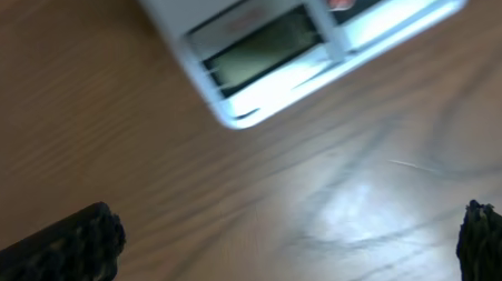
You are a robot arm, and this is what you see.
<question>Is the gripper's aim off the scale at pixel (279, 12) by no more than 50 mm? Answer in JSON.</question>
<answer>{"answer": true}</answer>
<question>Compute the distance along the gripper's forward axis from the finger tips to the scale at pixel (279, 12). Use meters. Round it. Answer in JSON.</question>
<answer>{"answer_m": 0.12}</answer>
